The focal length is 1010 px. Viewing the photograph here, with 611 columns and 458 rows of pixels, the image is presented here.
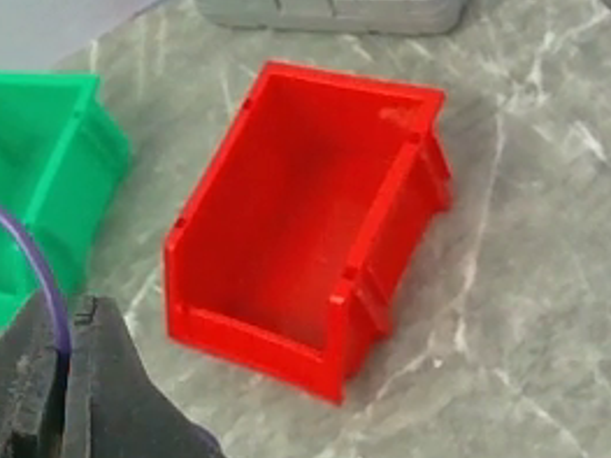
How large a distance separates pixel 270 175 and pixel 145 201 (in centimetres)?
11.7

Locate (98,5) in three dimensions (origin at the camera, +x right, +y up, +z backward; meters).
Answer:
(-0.172, 0.185, -0.816)

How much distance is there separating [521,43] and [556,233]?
0.473 feet

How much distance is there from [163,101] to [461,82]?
0.22 meters

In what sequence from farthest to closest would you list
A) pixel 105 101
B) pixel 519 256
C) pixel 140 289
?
pixel 105 101 → pixel 140 289 → pixel 519 256

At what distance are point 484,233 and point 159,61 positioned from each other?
0.30 m

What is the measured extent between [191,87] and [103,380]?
0.68 metres

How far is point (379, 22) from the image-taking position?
0.71 m

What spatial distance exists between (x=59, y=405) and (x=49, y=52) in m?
0.78

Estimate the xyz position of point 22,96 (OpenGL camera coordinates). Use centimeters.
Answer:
(-20.9, 9.8, -71.8)

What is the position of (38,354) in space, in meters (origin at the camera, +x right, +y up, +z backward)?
(-0.031, -0.014, -0.112)

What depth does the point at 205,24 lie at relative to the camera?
79.2 centimetres

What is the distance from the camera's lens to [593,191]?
2.046ft

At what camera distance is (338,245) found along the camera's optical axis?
2.135ft

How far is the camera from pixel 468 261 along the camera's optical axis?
62.4cm

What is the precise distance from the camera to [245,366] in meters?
0.63

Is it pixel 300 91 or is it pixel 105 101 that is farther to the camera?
pixel 105 101

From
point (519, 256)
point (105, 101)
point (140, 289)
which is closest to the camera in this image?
point (519, 256)

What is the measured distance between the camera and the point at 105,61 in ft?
2.65

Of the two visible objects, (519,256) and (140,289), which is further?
(140,289)

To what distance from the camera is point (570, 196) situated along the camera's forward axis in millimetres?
626

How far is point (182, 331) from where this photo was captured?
24.18 inches
